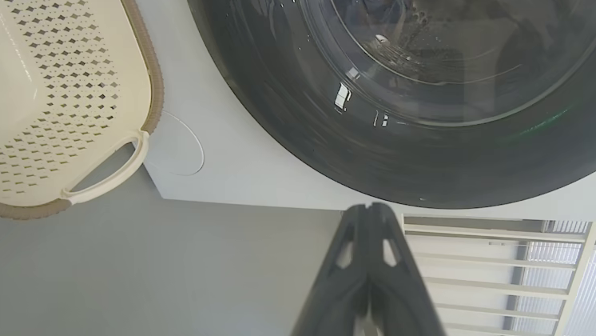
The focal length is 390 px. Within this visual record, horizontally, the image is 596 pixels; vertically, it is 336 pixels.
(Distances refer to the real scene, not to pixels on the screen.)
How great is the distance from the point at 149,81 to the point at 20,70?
137 mm

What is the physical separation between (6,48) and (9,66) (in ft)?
0.06

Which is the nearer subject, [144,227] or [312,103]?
[312,103]

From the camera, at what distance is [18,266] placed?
477 millimetres

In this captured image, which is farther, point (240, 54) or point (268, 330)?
point (268, 330)

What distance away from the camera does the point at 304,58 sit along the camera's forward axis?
39.6 centimetres

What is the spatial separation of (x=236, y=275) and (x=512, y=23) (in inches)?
29.99

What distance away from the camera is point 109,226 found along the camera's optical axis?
59.0 centimetres

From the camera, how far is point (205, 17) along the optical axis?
378 mm

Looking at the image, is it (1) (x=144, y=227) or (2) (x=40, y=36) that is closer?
(2) (x=40, y=36)

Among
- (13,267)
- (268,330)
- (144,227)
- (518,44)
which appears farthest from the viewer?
(268,330)

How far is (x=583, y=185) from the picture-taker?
38.6cm

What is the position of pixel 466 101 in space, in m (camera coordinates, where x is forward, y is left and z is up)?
(0.395, -0.182, 0.072)

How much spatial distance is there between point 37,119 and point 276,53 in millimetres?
289

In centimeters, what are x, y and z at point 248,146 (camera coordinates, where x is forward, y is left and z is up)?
(51.3, 5.9, 2.8)

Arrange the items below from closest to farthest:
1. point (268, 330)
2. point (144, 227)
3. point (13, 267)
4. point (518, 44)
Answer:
point (518, 44) → point (13, 267) → point (144, 227) → point (268, 330)

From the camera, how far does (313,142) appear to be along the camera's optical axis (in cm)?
42.6

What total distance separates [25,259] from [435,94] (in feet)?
1.58

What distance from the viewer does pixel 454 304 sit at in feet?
5.75

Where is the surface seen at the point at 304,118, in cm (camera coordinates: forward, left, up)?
(41.5, -0.9, 5.1)

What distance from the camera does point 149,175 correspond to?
0.61 m

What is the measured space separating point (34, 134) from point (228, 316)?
0.56 m

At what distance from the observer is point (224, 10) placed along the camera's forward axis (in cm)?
36.8
